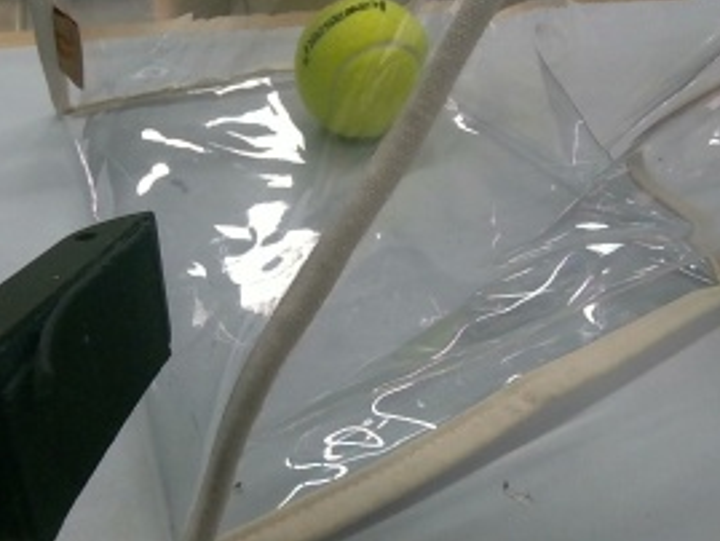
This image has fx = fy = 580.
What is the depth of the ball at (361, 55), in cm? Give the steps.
Real size ≈ 6.7 cm
Edge pixels: (320, 124), (395, 0)
Apparent size = sqrt((395 - 320)^2 + (124 - 0)^2) = 145 px
Distance = focal length * real size / apparent size = 580 * 6.7 / 145 = 26.8 cm
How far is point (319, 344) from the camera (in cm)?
18.4
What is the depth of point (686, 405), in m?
0.17
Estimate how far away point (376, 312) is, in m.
0.20
